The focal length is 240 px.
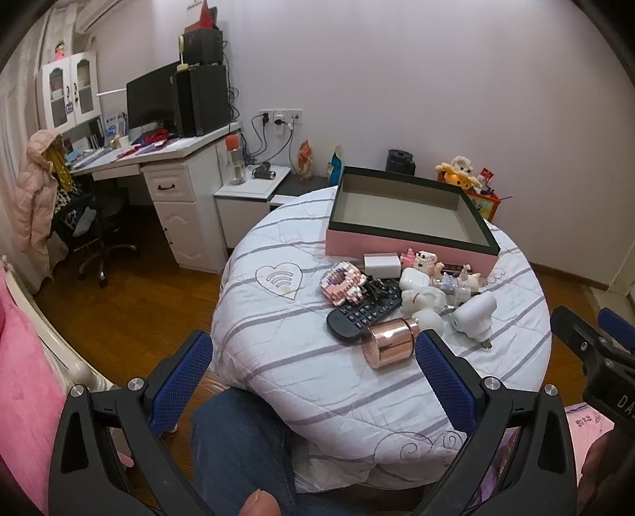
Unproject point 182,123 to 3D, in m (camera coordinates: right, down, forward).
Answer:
(-0.631, -0.672, 0.938)

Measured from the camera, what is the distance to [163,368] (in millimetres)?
73

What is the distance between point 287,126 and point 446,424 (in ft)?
4.550

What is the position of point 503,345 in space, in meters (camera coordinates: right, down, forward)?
(0.258, 0.113, 0.238)

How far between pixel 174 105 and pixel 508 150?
178.5cm

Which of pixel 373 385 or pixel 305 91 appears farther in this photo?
pixel 305 91

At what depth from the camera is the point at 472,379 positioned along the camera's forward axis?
6.5 cm

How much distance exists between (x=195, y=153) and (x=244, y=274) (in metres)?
0.885

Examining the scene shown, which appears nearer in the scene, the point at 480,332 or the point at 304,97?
the point at 480,332

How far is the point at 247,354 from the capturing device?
0.256 metres

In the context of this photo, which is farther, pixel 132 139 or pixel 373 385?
pixel 132 139

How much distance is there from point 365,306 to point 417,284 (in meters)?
0.077

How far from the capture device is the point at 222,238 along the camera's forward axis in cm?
131.4

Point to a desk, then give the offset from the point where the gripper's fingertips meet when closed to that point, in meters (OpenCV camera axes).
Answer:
(159, 158), offset (-0.675, -0.488, 0.735)

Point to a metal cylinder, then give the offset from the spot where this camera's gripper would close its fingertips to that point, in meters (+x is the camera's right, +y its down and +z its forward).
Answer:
(391, 347), offset (0.079, 0.051, 0.090)

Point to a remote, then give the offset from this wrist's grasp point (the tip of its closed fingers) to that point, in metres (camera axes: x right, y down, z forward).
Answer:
(359,314), offset (0.056, 0.027, 0.146)

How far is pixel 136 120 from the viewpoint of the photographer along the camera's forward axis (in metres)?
1.112

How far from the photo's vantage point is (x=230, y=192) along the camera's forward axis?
3.742ft

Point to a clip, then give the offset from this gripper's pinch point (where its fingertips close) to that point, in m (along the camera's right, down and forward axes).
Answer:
[376, 287], offset (0.081, -0.001, 0.166)

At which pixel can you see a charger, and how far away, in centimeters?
(381, 265), 32.2 centimeters

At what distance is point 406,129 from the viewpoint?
1070 millimetres

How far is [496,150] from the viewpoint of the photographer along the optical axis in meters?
0.963
